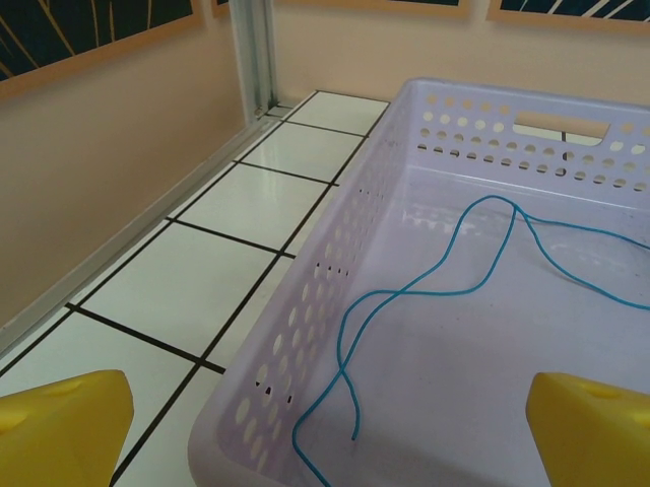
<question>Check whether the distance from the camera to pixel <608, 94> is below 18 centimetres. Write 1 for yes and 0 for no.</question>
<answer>0</answer>
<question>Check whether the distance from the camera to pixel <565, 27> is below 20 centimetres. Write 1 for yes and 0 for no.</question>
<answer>0</answer>
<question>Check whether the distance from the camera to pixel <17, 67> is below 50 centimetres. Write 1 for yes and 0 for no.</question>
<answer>1</answer>
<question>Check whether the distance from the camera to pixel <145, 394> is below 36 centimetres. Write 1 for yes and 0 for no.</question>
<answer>1</answer>
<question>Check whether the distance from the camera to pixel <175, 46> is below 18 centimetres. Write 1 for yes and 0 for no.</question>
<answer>0</answer>
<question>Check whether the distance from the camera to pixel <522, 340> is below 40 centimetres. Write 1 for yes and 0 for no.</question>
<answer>1</answer>
